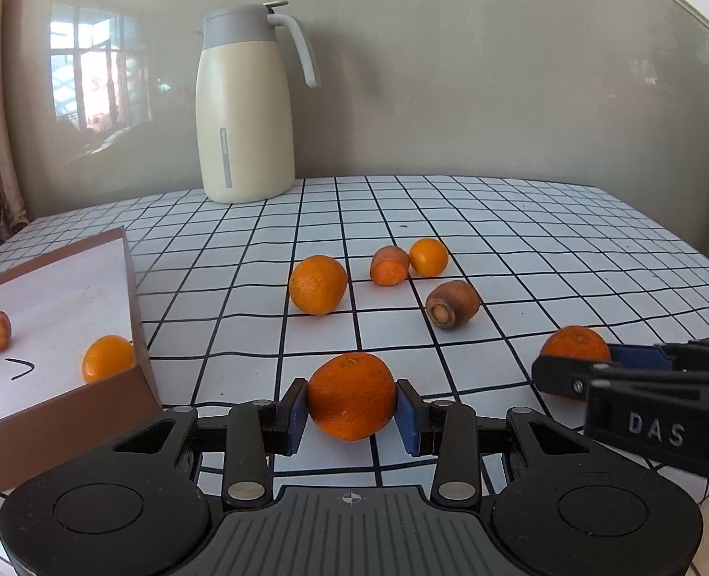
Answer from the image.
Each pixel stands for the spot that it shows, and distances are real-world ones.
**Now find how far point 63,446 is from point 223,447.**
11.4 centimeters.

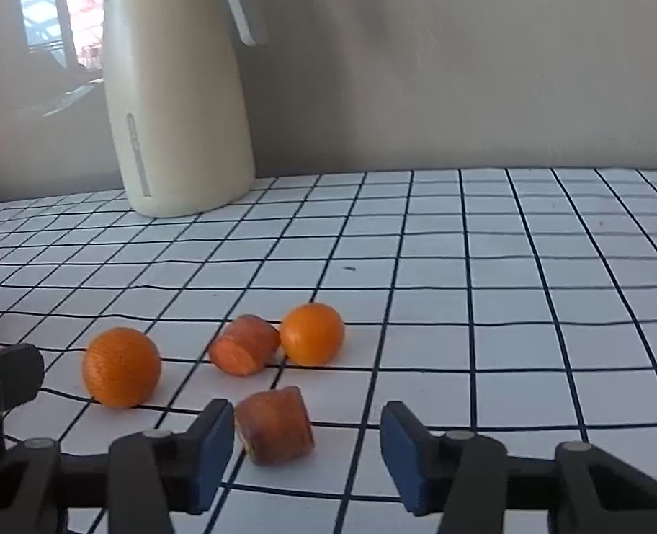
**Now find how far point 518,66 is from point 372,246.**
27.5 centimeters.

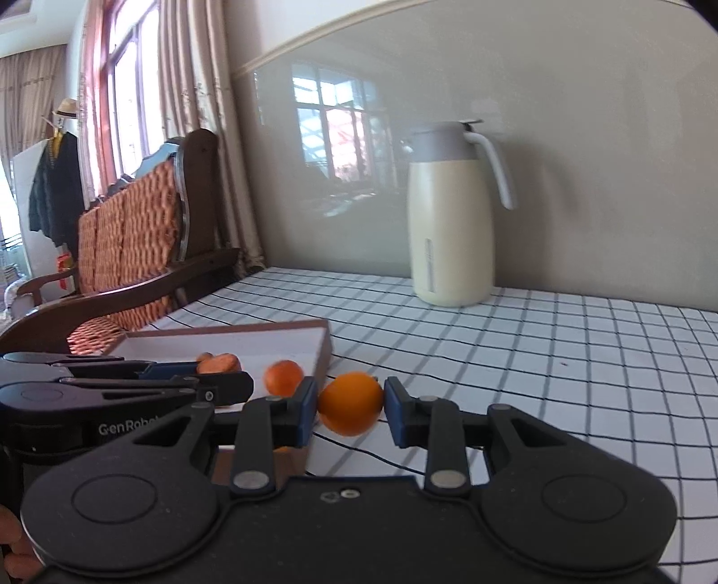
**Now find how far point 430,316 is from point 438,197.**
17.1 centimeters.

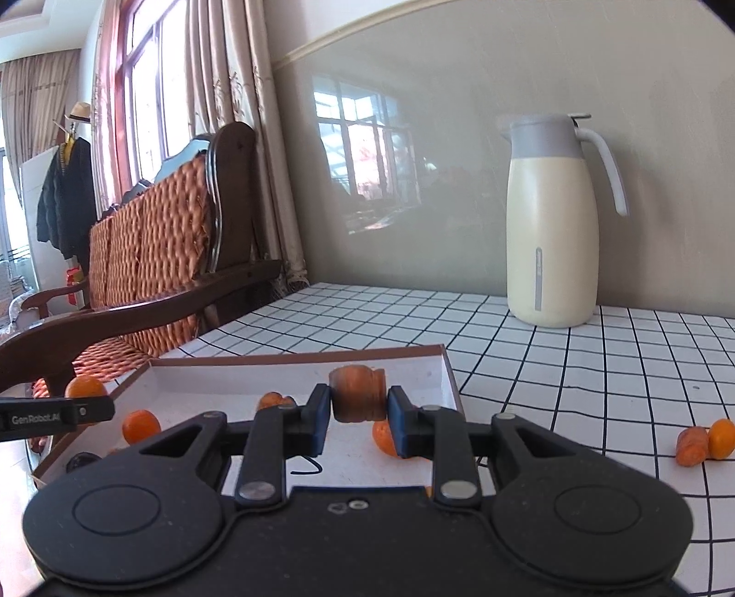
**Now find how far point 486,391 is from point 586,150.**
40.4 centimeters.

